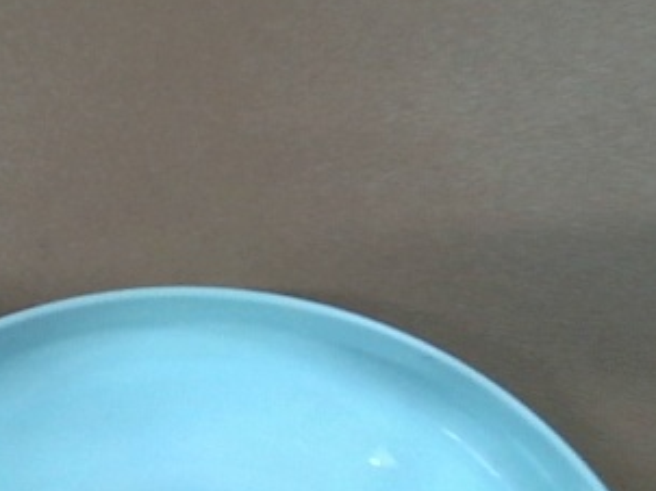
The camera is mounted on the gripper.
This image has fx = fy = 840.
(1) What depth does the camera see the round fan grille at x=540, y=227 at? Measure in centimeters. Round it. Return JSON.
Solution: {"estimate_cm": null}
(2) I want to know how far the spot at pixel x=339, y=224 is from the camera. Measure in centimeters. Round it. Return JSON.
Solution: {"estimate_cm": 16}
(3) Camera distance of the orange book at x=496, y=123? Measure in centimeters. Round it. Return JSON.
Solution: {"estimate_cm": null}
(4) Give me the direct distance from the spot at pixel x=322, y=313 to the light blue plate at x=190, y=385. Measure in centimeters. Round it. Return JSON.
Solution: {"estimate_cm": 3}
